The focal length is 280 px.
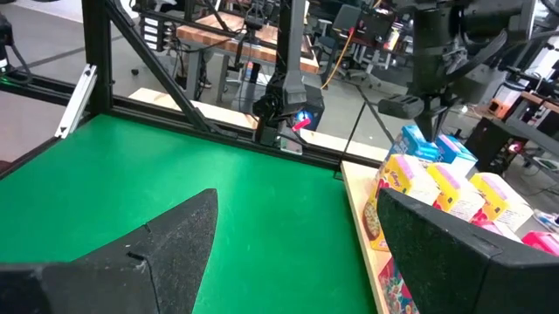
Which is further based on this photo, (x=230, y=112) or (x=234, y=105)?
(x=234, y=105)

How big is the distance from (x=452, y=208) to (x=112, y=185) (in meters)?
0.483

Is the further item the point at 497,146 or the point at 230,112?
the point at 497,146

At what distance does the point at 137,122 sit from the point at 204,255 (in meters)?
0.587

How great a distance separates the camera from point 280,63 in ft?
1.832

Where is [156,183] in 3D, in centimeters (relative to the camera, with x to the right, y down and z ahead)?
(-19.8, 4.8, 46.2)

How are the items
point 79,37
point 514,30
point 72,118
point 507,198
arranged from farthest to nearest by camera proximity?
1. point 79,37
2. point 72,118
3. point 507,198
4. point 514,30

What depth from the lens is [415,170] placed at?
35.9cm

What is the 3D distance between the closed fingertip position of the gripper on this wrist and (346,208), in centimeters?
44.7

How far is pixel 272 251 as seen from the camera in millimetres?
407

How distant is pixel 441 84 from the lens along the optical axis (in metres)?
0.388

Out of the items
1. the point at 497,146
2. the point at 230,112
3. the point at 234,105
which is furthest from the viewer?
the point at 497,146

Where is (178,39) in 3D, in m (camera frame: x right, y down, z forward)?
(-0.536, -0.619, 1.524)

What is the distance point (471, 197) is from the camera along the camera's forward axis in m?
0.346

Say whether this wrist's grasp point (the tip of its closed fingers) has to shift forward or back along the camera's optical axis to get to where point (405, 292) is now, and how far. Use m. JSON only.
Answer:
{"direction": "forward", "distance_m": 0.188}

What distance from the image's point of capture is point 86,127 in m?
0.544

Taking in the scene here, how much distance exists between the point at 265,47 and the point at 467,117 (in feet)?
12.932

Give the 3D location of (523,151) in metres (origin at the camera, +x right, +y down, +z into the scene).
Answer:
(2.606, -0.028, 2.969)

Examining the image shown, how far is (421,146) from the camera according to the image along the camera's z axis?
45.0cm

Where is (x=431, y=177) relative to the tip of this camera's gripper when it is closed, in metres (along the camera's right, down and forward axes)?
(0.184, 0.011, 0.247)

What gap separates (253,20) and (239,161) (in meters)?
1.217

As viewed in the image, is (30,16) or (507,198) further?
(30,16)

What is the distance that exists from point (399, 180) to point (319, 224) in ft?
0.547

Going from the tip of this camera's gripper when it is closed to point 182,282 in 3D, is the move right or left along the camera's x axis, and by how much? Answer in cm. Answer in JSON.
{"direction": "left", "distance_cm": 3.6}

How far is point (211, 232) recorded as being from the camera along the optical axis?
98 millimetres

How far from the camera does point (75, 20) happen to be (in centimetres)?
360.1

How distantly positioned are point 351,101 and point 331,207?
3.320 meters
